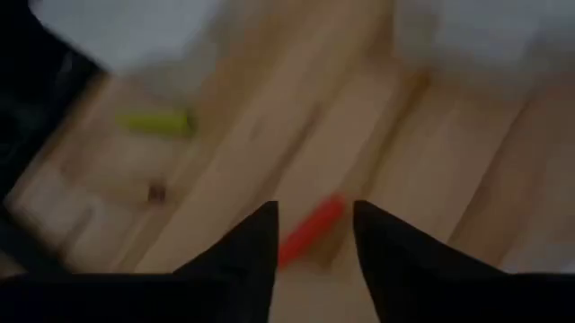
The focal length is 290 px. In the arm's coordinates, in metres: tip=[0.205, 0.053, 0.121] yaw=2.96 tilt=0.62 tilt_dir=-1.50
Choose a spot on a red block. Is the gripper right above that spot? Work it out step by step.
Red block: at (309, 230)
Spot straight below the gripper: (332, 227)
Offset right in the image ≈ -0.020 m
Offset up in the image ≈ -0.002 m
Image right, in the arm's axes = (cos(yaw), sin(yaw)) = (cos(2.96), sin(2.96)) = (-0.984, 0.181)
Image up, in the arm's axes = (-sin(yaw), cos(yaw)) = (-0.181, -0.984)
Move = offset right × image right + offset up × image up = -0.020 × (-0.984, 0.181) + (-0.002) × (-0.181, -0.984) = (0.020, -0.002) m
New position = tip + move = (0.205, 0.053) + (0.020, -0.002) = (0.225, 0.051) m
Length of the move = √(0.020² + (-0.002)²) = 0.02010 m
Lined up (within 0.02 m)? 0.02010 ≥ 0.02, so no
